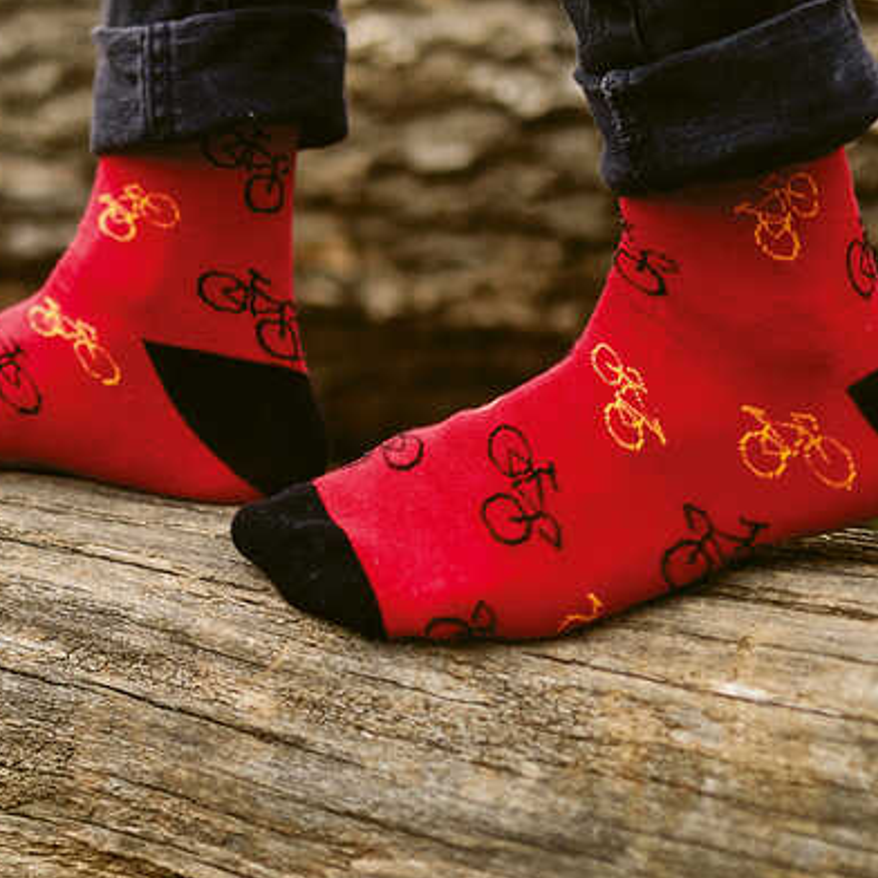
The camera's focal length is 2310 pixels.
What is the distance between the bicycle pattern sock at 634,435 and the rolled jeans cuff at 740,99, measured point to point in cm?
=> About 13.0 cm
